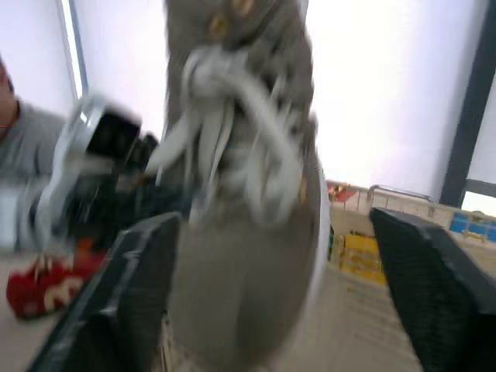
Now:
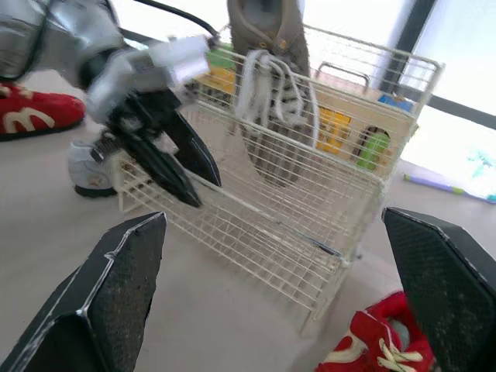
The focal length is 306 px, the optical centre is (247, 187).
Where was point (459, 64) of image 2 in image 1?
out of view
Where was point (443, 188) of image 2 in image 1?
out of view
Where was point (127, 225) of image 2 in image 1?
on the gripper
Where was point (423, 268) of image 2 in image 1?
on the gripper
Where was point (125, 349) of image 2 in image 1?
on the gripper
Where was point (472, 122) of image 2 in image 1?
out of view
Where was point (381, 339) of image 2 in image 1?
out of view
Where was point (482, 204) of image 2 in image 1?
out of view
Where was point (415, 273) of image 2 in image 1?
on the gripper
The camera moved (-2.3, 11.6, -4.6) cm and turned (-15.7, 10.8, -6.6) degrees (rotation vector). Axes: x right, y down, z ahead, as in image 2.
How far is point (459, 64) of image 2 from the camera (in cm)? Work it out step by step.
Same point in image 1: out of view, so can't triangulate
Depth ≈ 70.3 cm
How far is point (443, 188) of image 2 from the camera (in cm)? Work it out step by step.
Same point in image 1: out of view, so can't triangulate
Depth ≈ 55.2 cm
